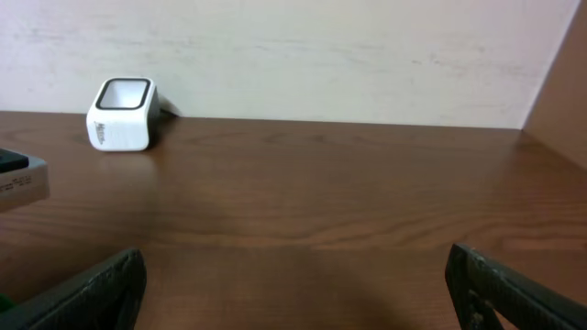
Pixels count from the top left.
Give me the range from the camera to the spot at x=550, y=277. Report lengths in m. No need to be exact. 0.30 meters
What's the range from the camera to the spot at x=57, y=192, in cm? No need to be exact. 38 centimeters
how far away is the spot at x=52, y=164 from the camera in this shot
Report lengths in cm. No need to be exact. 43 centimeters
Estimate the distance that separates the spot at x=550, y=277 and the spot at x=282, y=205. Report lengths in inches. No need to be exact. 12 inches
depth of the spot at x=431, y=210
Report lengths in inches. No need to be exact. 15 inches
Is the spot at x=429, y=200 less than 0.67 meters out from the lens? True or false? true
